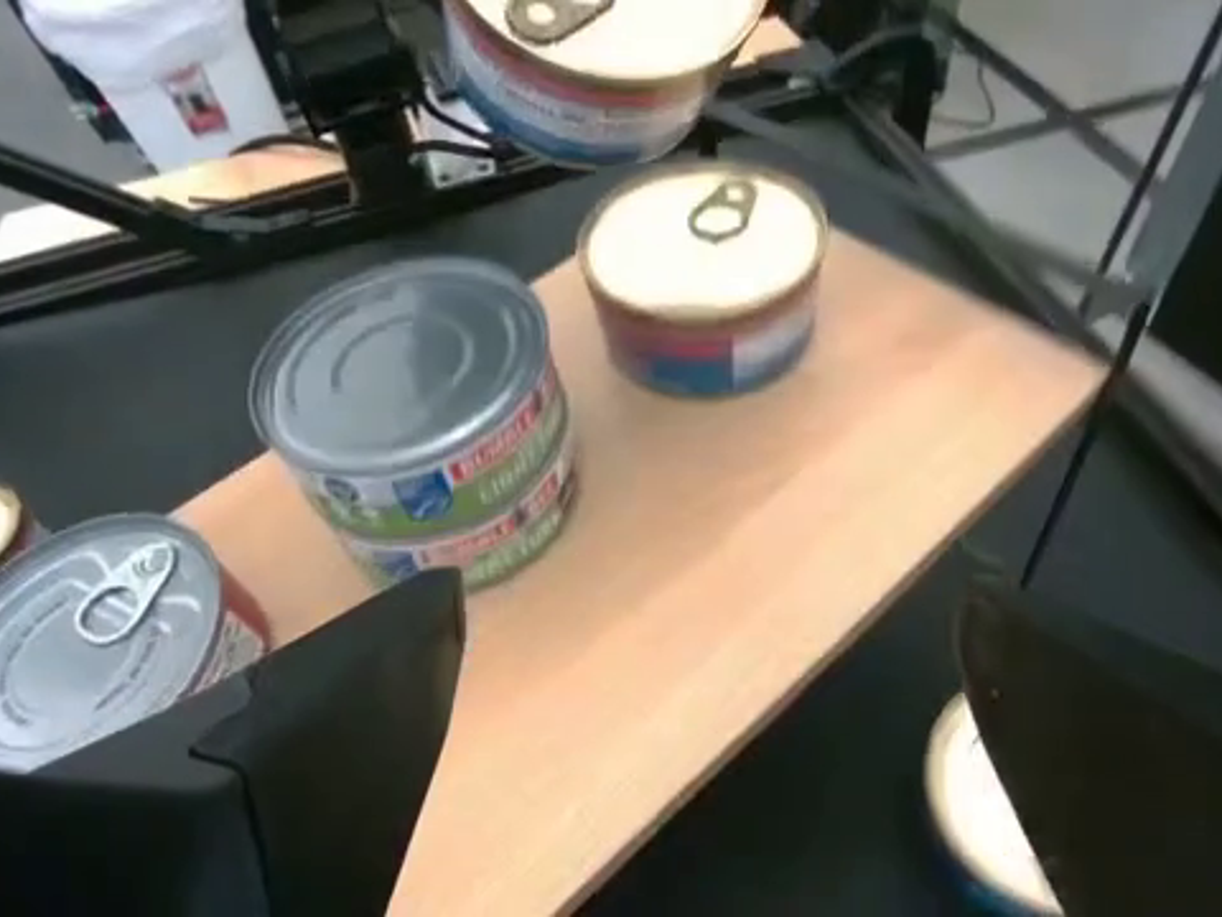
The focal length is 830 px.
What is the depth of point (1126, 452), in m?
0.43
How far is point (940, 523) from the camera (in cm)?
24.9
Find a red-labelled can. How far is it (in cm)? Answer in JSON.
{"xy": [80, 640], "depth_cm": 22.6}
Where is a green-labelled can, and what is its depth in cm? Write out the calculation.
Location: (421, 421)
Endpoints: (264, 440), (550, 365)
Apparent size = √((550 - 264)² + (440 - 365)²) = 296 px
Actual size ≈ 7.8 cm
Depth = focal length × actual size / apparent size = 830 × 7.8 / 296 = 21.9 cm
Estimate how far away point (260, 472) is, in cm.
29.5
